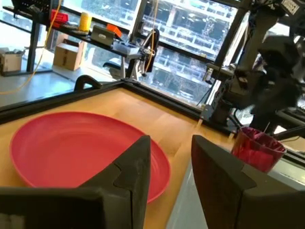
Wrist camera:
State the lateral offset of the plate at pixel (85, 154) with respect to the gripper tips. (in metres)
Left by 0.119 metres.
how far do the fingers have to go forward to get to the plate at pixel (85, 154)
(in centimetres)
Approx. 23.1 centimetres.
